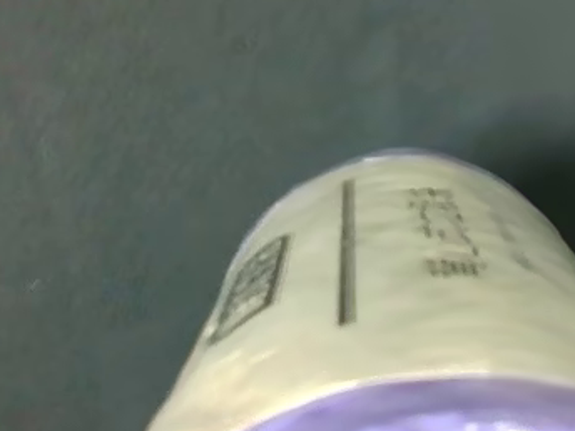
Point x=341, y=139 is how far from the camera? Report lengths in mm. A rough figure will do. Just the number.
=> 270
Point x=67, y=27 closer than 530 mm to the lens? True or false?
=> True
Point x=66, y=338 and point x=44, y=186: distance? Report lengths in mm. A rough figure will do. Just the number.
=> 41
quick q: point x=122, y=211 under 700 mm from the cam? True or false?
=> True
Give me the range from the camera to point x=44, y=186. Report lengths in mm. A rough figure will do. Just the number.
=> 274
